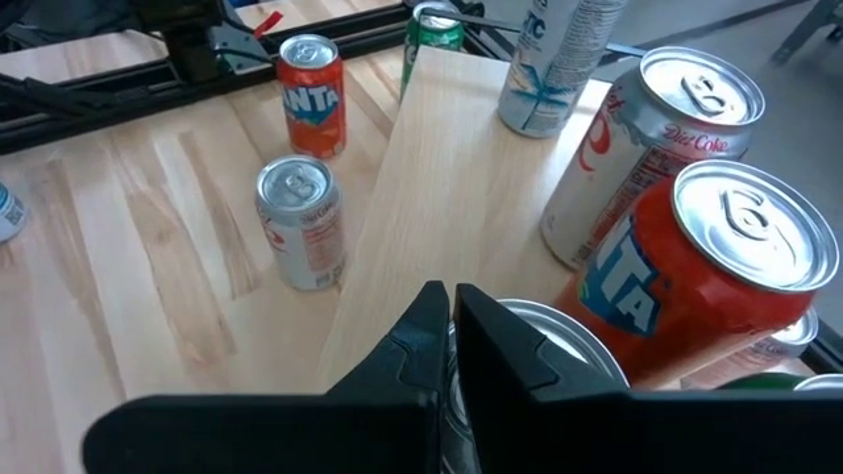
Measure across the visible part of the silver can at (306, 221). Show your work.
Actual span: about 5.6 cm
Endpoints: (264, 225), (340, 219)
Span in the image = sqrt((340 - 264)^2 + (225 - 219)^2) = 76 px
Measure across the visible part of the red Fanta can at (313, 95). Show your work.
Actual span: about 5.8 cm
Endpoints: (284, 100), (342, 92)
Span in the image = sqrt((342 - 284)^2 + (100 - 92)^2) = 59 px
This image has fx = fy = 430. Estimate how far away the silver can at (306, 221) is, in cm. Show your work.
Distance from the camera = focal length * actual span / span in the image = 430 * 5.6 / 76 = 31.7 cm
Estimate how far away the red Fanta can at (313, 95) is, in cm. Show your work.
Distance from the camera = focal length * actual span / span in the image = 430 * 5.8 / 59 = 42.3 cm
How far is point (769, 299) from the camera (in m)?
0.130
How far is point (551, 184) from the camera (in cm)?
31.0
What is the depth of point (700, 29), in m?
2.429
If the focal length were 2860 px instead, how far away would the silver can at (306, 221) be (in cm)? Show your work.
Distance from the camera = focal length * actual span / span in the image = 2860 * 5.6 / 76 = 210.7 cm
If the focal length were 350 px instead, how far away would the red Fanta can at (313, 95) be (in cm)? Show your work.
Distance from the camera = focal length * actual span / span in the image = 350 * 5.8 / 59 = 34.4 cm
